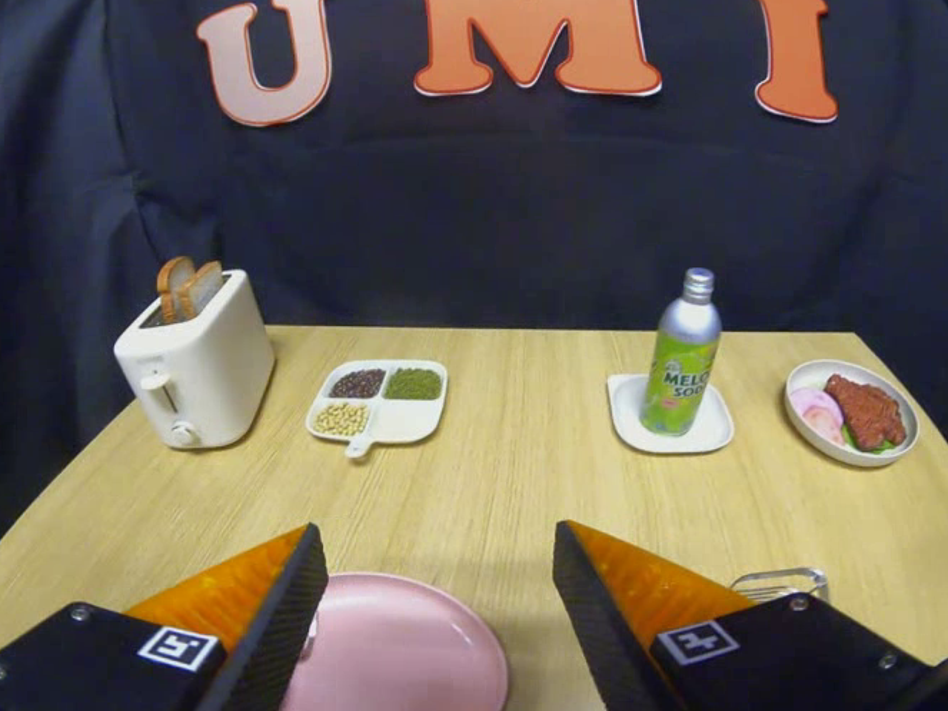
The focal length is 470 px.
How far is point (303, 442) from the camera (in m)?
0.505
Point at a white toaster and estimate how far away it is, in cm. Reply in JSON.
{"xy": [195, 362], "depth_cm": 42.4}
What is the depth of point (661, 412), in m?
0.433
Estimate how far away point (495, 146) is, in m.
0.623
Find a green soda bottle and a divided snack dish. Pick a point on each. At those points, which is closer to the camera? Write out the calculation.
Green soda bottle: at (691, 319), depth ≈ 37.7 cm
Divided snack dish: at (399, 419), depth ≈ 50.7 cm
Depths: 37.7 < 50.7
Closer: green soda bottle
